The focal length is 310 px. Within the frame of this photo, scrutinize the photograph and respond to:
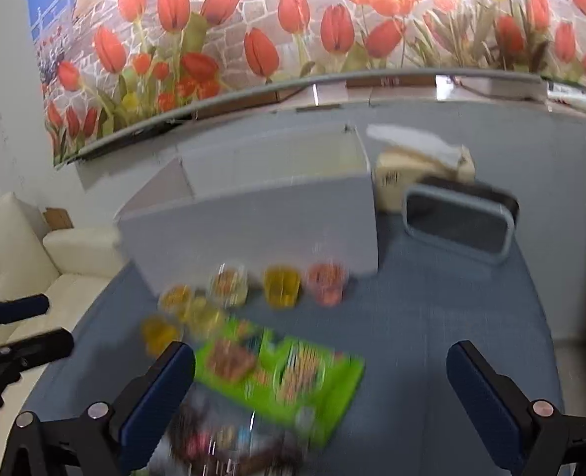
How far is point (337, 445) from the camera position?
0.178 meters

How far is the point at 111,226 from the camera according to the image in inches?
36.22

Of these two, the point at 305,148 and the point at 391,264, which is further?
the point at 305,148

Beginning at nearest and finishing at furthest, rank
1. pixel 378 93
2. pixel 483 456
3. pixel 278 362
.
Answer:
pixel 483 456, pixel 278 362, pixel 378 93

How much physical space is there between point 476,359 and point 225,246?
0.872ft

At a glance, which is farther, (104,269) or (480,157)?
(104,269)

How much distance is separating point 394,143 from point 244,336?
0.941ft

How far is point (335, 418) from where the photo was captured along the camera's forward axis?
0.192 m

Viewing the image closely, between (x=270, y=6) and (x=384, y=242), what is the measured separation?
0.454m

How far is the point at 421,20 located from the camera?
1.288 ft

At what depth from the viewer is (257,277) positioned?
1.093 ft

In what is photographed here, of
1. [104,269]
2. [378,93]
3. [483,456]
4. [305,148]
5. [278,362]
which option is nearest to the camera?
[483,456]

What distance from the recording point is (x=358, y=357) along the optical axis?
239 mm

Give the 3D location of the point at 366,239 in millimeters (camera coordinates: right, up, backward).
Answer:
(73, -2, -296)

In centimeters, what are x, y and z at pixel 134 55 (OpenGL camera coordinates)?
(-35.5, 40.5, -51.9)

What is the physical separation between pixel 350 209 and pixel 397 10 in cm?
40.2

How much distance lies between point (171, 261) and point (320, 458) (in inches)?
10.09

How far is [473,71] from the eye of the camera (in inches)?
16.53

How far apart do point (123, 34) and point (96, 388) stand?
67.4 centimetres

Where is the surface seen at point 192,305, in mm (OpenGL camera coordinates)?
(-104, -68, -297)

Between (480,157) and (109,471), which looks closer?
(109,471)

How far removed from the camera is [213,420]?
8.04 inches

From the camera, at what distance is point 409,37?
42.0 centimetres
